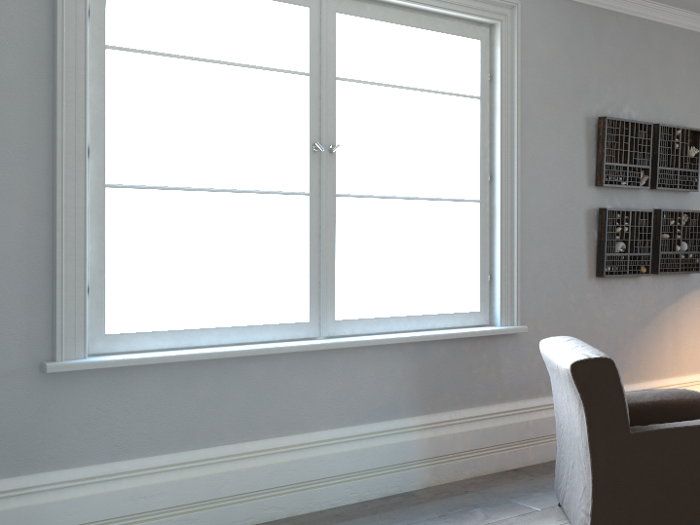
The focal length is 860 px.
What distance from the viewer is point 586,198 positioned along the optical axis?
5.19 m

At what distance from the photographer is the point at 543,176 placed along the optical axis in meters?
4.96

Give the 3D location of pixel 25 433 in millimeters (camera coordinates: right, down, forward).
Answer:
(-1218, 644, 3211)

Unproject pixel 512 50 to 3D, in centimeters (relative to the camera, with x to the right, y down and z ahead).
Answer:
(89, -116, 475)

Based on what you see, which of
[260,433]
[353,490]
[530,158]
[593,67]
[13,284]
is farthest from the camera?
[593,67]

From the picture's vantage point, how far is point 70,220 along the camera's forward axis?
10.7ft

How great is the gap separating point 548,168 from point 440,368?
1.36 metres

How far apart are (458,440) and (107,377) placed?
76.5 inches

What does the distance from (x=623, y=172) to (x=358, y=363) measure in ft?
7.33

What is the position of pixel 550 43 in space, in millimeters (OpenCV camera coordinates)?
(1148, -1256, 4975)

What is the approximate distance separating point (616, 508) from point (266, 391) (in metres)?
1.52

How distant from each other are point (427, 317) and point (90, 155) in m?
1.94

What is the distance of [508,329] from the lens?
4703 millimetres

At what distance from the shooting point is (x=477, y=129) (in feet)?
15.5

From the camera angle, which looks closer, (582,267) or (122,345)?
(122,345)

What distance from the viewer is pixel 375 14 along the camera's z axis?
424 centimetres

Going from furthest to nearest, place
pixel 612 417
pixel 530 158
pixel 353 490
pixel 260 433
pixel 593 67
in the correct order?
pixel 593 67, pixel 530 158, pixel 353 490, pixel 260 433, pixel 612 417

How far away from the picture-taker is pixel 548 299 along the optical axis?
5.00 m

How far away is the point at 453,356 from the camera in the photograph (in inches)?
179

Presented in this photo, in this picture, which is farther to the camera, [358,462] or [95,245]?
[358,462]

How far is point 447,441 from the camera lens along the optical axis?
447cm

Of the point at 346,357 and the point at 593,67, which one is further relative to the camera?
the point at 593,67

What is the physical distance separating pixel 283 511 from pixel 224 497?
318 millimetres
